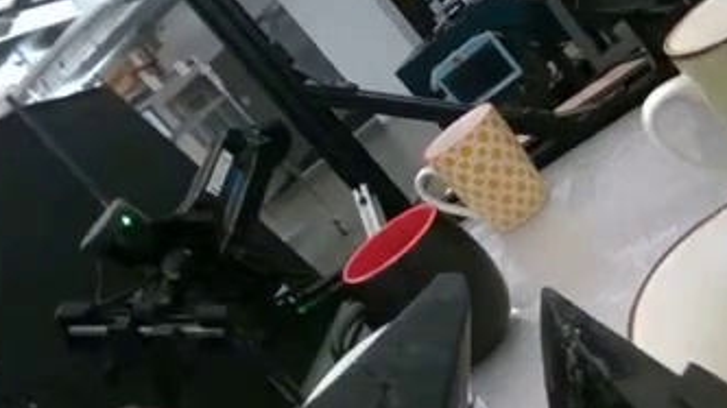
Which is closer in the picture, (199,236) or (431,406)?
(431,406)

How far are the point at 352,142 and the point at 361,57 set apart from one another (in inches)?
152.28

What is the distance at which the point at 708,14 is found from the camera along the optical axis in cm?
38.4

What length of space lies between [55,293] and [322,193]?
2274 mm

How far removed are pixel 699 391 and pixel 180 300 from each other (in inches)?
36.00

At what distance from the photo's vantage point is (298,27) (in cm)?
464.5

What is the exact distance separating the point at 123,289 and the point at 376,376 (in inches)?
36.36

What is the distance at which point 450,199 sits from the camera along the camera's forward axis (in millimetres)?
734

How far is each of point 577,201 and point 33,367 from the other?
2038mm

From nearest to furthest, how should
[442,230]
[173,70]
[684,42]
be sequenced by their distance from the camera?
1. [684,42]
2. [442,230]
3. [173,70]

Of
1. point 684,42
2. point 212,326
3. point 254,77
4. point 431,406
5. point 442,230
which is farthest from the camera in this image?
point 212,326

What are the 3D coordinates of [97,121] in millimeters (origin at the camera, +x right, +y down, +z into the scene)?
(-1003, -317, 2758)

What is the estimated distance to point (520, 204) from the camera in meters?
0.67

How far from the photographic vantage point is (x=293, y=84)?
80.0 centimetres

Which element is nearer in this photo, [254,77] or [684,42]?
[684,42]

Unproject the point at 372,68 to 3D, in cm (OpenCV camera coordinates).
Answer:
(6.5, -88.0, 457.9)

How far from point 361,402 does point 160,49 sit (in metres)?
4.46

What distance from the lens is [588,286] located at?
1.619 feet

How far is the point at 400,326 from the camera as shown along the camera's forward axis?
85 millimetres

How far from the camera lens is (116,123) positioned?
110.68 inches

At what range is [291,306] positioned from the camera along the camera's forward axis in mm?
974

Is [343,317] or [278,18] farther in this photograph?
[278,18]

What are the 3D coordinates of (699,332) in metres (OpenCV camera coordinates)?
(0.092, 0.035, 0.187)
